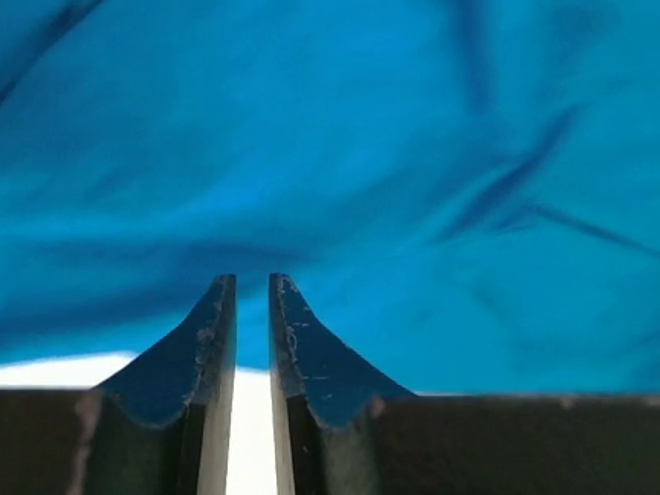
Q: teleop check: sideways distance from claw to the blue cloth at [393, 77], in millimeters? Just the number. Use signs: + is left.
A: -49
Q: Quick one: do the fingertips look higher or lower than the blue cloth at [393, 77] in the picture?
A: lower
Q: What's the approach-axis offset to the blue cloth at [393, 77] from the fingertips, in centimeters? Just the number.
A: 7.3
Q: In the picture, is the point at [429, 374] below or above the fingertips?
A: below
